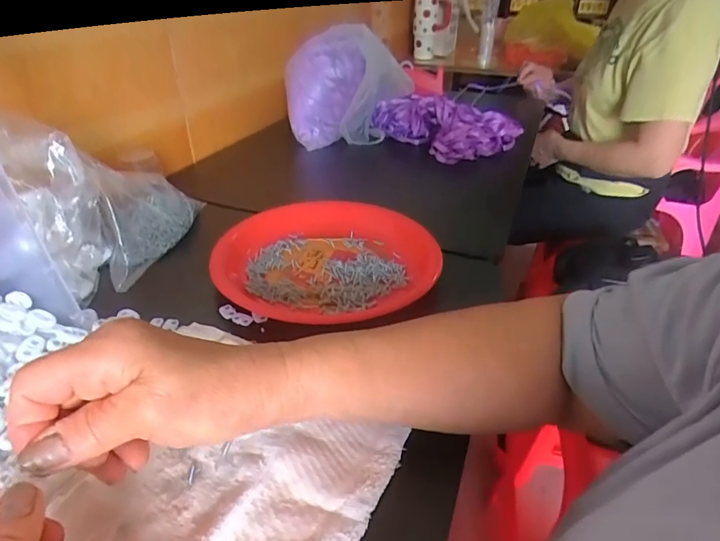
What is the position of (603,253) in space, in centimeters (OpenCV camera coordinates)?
(51.9, -3.7, 99.8)

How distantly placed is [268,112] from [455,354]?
3.220 feet

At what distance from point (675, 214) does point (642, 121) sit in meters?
0.983

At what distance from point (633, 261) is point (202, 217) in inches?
34.08

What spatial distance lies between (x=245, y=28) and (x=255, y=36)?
0.020 meters

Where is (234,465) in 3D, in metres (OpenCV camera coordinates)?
(-0.079, 0.123, 0.296)

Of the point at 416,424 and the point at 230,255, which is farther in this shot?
the point at 230,255

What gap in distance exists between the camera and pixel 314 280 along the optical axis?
0.478 m

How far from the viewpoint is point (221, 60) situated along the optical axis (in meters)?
0.986

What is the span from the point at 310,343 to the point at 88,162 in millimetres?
314

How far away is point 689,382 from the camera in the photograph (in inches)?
9.19

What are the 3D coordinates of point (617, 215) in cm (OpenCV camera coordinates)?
(62.9, -13.4, 114.1)

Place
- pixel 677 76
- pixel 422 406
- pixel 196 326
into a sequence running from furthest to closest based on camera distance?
pixel 677 76
pixel 196 326
pixel 422 406

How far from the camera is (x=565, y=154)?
3.907ft

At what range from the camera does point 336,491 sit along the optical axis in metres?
0.278

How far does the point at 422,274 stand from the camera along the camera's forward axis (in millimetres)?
487

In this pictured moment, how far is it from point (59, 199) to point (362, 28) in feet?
1.743

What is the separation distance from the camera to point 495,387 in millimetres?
296

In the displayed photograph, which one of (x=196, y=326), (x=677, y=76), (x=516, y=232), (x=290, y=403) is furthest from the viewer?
(x=516, y=232)

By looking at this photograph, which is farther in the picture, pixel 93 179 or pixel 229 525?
pixel 93 179

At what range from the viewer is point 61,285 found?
37.1cm

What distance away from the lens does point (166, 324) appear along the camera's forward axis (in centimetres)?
41.8

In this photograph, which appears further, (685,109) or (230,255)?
(685,109)
